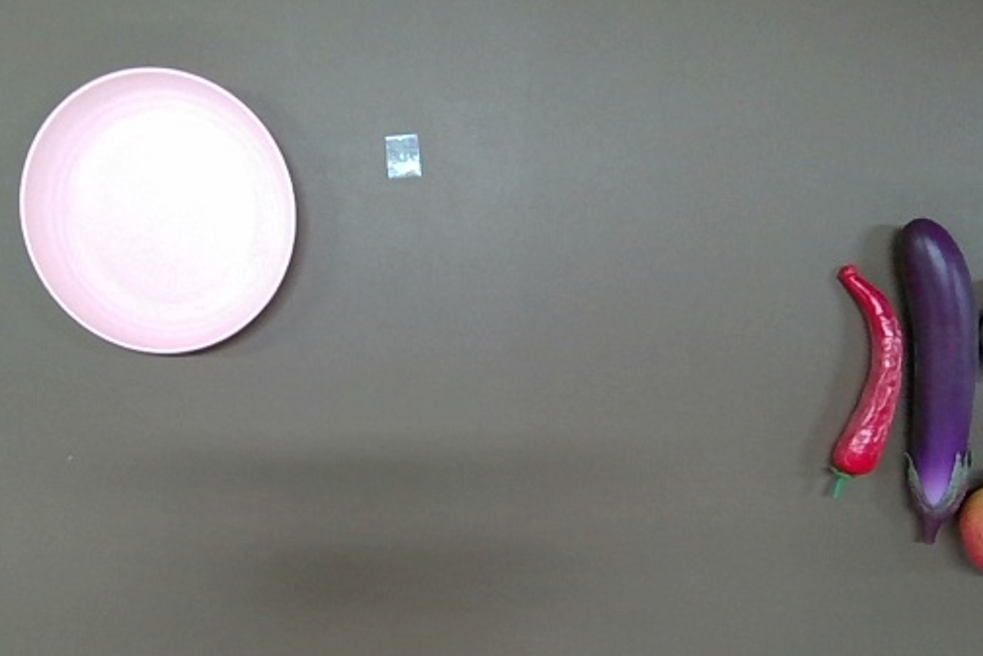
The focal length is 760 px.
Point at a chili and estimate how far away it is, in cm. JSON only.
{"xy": [886, 375], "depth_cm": 56.5}
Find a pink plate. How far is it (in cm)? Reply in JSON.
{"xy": [158, 209], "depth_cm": 55.6}
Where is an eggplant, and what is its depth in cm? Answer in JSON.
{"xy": [939, 373], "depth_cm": 55.6}
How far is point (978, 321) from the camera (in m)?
0.576
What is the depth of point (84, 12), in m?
0.535
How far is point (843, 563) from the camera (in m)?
0.611
